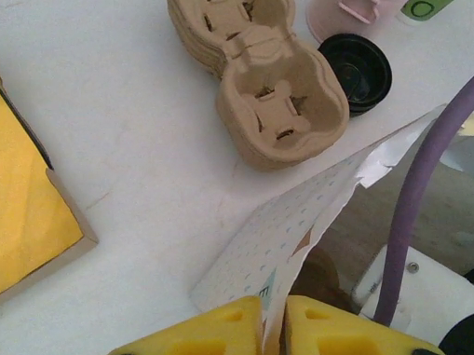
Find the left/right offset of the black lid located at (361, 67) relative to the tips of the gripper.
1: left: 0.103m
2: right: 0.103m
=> 2: right: 0.103m
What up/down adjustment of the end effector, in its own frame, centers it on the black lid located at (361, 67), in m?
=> up: 0.005m
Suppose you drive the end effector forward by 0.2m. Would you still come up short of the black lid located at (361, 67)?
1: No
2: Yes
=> 2: Yes
